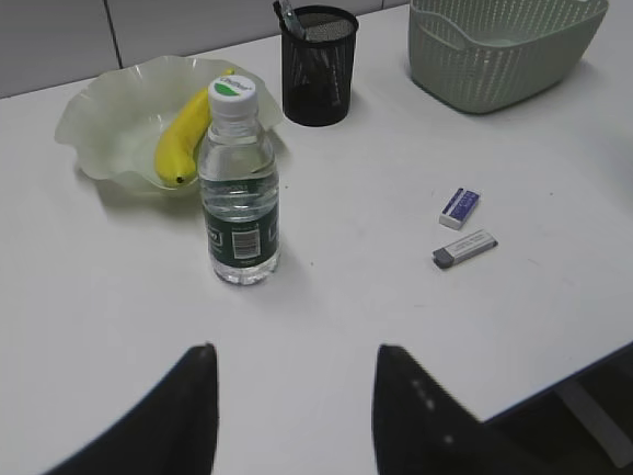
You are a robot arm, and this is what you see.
The bottle lies at roughly 0.36 m from the camera.
The real-world width of the bottle is close to 0.05 m.
Between the blue-and-white eraser at (463, 201) and the bottle at (237, 170), the distance is 0.24 m.
The camera is separated from the blue-and-white eraser by 0.50 m.
